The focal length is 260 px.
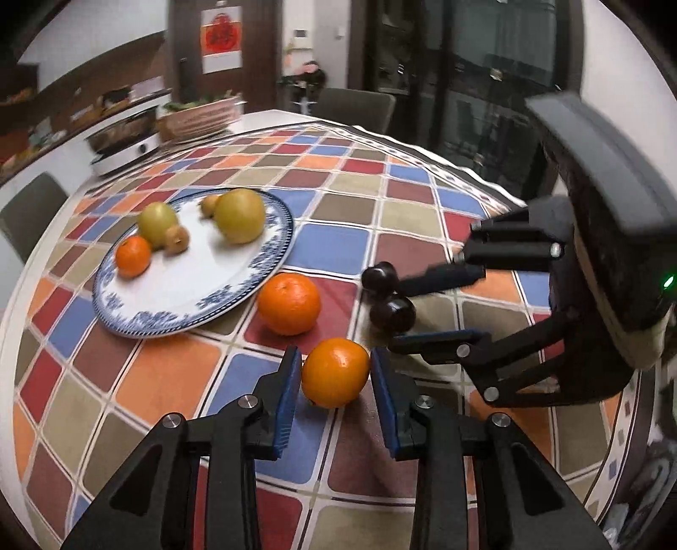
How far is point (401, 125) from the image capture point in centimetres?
149.9

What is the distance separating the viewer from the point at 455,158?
1222 mm

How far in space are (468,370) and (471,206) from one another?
0.281m

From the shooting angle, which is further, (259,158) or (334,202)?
(259,158)

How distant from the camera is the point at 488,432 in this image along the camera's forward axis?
63 millimetres

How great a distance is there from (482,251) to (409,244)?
10.7 cm

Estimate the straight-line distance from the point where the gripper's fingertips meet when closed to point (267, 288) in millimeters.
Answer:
57

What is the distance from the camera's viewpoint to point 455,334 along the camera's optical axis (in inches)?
4.86

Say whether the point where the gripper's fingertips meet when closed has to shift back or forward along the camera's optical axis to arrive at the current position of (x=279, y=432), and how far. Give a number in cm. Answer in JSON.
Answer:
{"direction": "back", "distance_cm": 5.9}

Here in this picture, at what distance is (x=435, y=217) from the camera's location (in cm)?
28.1

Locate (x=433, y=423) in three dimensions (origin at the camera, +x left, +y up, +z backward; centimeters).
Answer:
(-3.0, -4.1, -6.7)

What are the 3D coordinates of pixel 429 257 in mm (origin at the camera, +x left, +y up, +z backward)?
(-86, 28, -226)

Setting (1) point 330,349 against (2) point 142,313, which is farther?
(2) point 142,313

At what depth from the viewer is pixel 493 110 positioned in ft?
2.873

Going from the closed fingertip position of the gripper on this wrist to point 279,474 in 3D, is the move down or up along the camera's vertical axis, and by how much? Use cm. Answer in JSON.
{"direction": "down", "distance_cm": 5.9}

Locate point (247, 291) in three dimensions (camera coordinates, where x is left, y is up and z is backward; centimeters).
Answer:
(6.0, -0.3, -17.3)

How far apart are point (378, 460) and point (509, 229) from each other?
150 millimetres

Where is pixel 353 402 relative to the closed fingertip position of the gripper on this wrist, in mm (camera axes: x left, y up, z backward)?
(-10, -29, -5)

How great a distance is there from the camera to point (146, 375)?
0.135 metres

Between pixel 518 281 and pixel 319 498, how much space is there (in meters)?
0.244

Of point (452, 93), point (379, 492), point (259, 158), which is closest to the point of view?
point (379, 492)

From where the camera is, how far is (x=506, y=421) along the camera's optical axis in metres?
0.062

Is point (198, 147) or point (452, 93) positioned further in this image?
point (452, 93)

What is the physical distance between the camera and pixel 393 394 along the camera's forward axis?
0.086 meters

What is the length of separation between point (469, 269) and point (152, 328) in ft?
0.687

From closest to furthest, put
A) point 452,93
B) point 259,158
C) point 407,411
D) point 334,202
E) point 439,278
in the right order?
point 407,411 < point 439,278 < point 334,202 < point 259,158 < point 452,93

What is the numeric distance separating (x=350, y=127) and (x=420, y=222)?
494 millimetres
